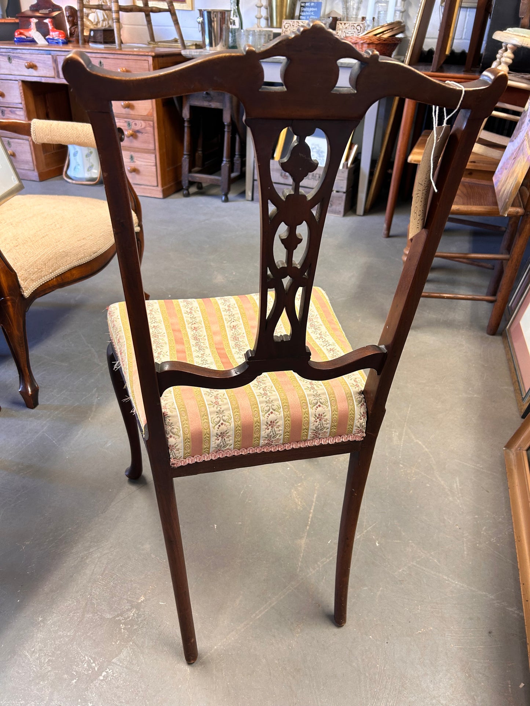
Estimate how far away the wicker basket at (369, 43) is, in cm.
266.8
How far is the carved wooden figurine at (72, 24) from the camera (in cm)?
333.6
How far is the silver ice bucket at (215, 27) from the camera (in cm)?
295.7
